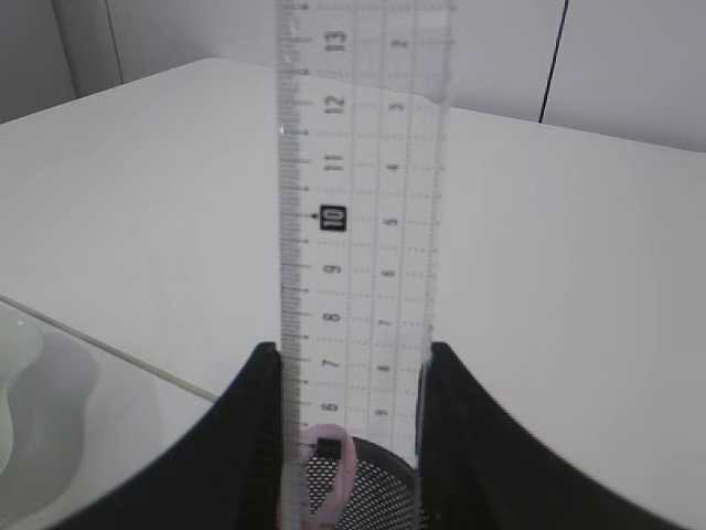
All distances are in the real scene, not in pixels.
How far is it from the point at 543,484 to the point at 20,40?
48.98 inches

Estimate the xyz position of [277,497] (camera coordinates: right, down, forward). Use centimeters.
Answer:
(-1.4, 4.6, 9.9)

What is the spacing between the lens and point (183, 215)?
49.6cm

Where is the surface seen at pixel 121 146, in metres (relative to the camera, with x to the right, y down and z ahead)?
(-0.268, -0.113, 0.627)

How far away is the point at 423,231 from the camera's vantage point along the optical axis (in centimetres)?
10.7

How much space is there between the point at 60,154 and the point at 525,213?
503 mm

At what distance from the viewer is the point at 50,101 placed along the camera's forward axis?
1129 mm

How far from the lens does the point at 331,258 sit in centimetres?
11.0

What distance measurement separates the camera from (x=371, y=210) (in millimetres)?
107

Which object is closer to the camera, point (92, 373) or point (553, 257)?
point (92, 373)

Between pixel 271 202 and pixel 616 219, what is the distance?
1.064 ft

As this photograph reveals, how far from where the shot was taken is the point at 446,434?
8.9cm

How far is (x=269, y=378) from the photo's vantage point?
0.100 metres

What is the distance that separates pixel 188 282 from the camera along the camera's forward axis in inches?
16.24

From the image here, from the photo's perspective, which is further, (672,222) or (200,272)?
(672,222)

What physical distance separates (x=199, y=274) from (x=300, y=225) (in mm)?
334

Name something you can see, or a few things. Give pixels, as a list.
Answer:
- clear ruler [363, 211]

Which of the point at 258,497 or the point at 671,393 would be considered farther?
the point at 671,393
